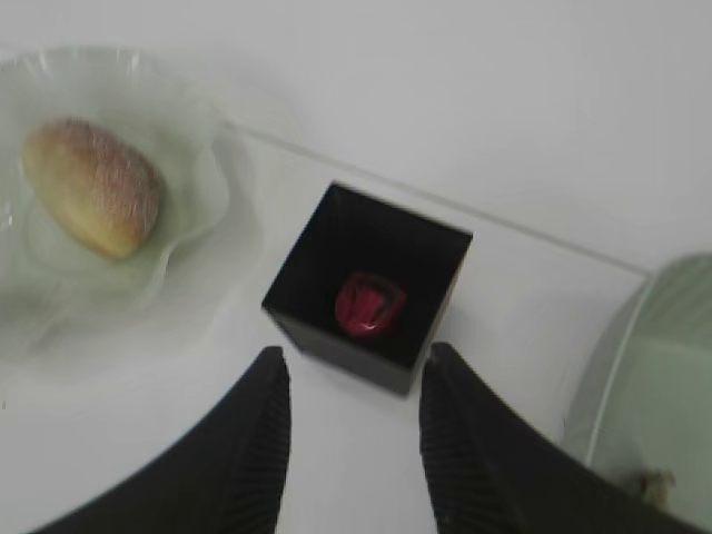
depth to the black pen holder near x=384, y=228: 11 inches
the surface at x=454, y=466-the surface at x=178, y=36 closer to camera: the surface at x=454, y=466
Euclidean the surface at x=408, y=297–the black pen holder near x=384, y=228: 3 inches
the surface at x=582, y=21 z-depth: 17 inches
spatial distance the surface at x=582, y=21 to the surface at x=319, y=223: 12 inches
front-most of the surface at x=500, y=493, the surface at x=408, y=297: the surface at x=500, y=493
